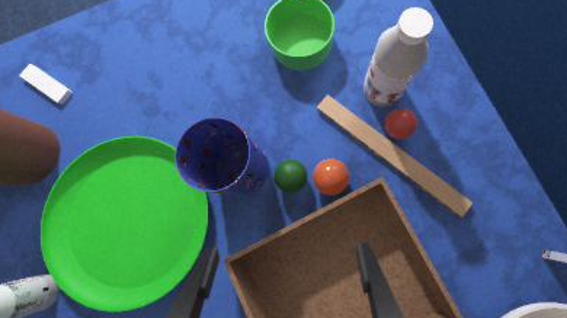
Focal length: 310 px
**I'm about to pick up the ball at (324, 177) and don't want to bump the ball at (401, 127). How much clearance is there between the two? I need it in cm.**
7.2 cm

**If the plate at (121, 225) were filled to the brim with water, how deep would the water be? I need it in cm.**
1.8 cm

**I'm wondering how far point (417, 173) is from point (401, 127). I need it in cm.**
6.6 cm

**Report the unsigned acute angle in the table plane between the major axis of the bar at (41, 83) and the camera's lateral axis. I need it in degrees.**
34 deg

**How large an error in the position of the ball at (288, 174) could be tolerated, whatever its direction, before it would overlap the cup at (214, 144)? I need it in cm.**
1.1 cm

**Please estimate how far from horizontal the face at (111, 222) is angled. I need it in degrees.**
0 deg

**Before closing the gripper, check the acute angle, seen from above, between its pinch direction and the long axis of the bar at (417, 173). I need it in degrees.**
41 deg

